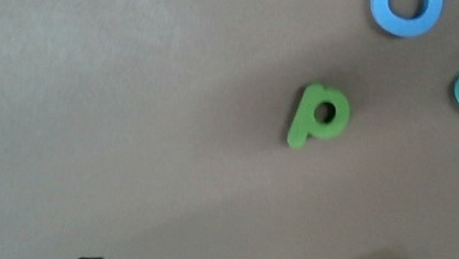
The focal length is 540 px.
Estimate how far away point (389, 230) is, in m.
0.280
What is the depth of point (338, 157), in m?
0.270
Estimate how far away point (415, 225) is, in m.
0.280
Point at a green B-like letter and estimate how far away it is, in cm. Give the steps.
Position in the image: (307, 125)
Endpoints: (295, 111), (343, 129)
Apparent size = √((343 − 295)² + (129 − 111)²) = 51 px
Actual size ≈ 2.5 cm
Depth = focal length × actual size ÷ apparent size = 540 × 2.5 ÷ 51 = 26.5 cm
